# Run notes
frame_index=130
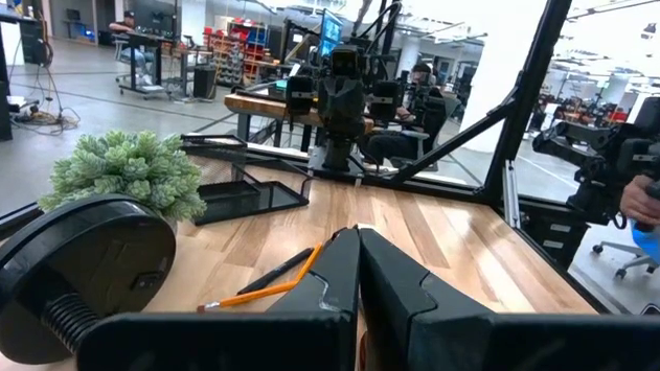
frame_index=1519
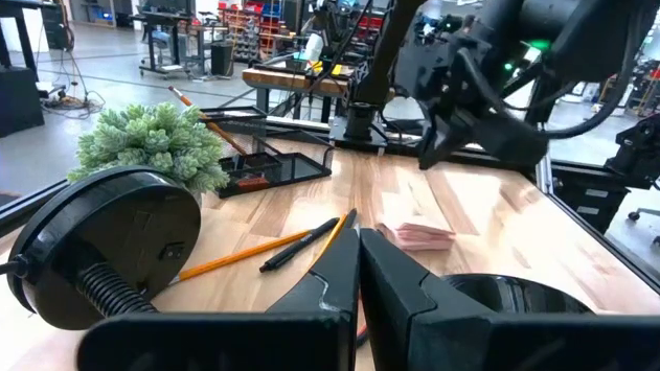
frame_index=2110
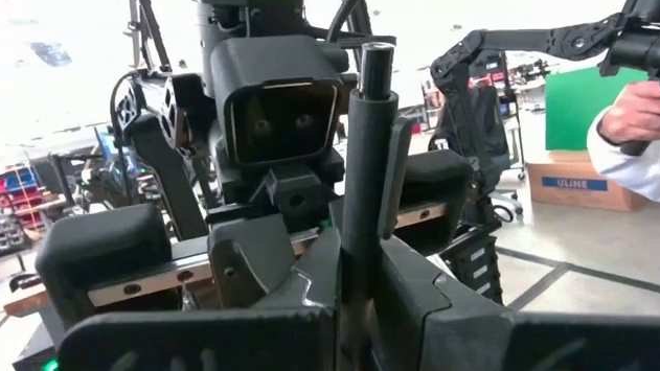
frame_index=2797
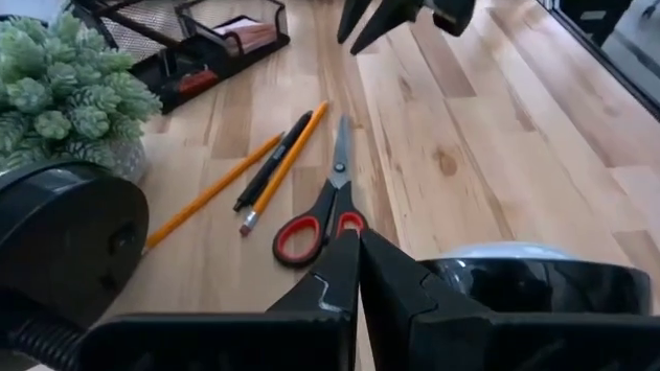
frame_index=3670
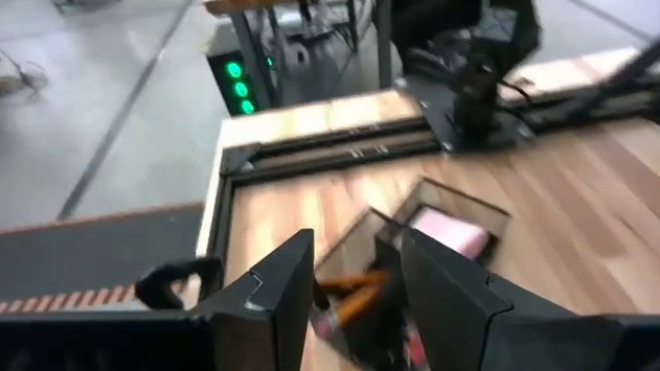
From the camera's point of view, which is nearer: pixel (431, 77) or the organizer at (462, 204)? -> the organizer at (462, 204)
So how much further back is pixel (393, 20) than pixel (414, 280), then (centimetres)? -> 139.8 centimeters
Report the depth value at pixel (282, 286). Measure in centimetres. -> 6.6 centimeters
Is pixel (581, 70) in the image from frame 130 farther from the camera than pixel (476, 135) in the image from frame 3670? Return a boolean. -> true
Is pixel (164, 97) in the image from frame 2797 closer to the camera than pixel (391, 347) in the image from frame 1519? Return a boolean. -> false
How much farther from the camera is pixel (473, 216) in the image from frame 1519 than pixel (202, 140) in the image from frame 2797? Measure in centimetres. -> 14.8 centimeters
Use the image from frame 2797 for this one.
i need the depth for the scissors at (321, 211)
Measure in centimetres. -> 29.6 centimeters
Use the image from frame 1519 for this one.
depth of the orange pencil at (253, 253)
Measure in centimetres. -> 36.2 centimeters
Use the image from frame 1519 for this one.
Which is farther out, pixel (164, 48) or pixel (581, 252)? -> pixel (164, 48)
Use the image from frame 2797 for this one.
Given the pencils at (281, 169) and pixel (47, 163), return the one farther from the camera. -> the pencils at (281, 169)
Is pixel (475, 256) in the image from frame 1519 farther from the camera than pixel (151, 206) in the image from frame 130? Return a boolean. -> true
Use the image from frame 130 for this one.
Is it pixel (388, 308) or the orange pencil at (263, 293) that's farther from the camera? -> the orange pencil at (263, 293)
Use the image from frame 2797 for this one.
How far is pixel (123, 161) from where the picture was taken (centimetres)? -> 28.5 centimeters
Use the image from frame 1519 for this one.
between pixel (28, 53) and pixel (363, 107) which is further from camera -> pixel (28, 53)
